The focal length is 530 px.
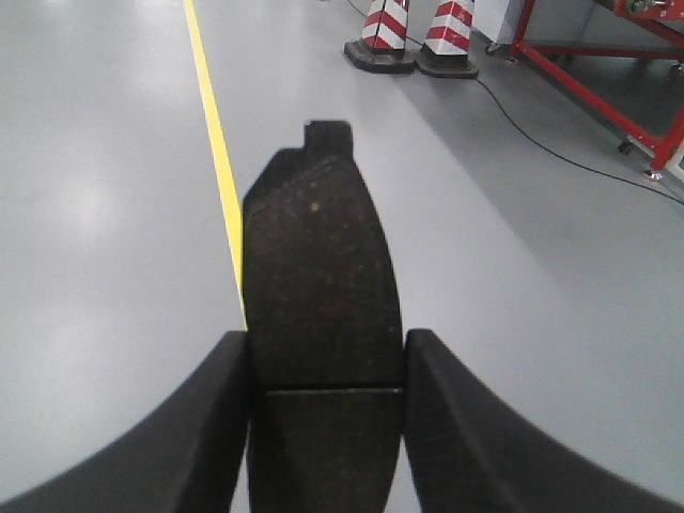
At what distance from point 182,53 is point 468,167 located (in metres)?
1.629

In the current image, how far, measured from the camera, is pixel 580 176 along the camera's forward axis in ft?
7.812

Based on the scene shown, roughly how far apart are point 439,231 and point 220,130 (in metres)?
1.022

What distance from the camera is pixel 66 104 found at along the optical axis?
7.372 feet

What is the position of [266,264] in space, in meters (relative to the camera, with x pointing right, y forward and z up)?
(-0.014, 0.116, -0.007)

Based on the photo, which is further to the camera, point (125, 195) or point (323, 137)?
point (125, 195)

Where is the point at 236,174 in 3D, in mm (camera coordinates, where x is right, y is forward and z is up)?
(-348, 2005, 226)

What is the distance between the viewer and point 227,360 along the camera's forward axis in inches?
4.42

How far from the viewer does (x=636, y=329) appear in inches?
65.03

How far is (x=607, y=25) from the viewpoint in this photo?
3506 millimetres

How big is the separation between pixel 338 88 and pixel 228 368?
277.8 centimetres

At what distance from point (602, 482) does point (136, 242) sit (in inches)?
66.52

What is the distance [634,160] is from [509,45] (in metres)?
1.301

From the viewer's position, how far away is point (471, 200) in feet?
6.912

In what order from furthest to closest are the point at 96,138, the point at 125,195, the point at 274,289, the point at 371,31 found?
the point at 371,31, the point at 96,138, the point at 125,195, the point at 274,289

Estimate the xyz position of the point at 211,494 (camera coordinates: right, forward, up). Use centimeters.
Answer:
(-1.9, 8.7, -4.3)

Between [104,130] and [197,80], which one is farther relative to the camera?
[197,80]

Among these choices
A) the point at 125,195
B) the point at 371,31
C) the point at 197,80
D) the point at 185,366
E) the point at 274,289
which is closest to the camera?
the point at 274,289

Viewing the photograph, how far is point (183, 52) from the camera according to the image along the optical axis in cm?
284.1

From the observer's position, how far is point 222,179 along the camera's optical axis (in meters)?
1.963

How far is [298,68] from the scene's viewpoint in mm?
2889

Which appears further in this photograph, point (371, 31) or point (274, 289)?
point (371, 31)

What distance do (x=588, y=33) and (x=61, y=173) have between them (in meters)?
3.325
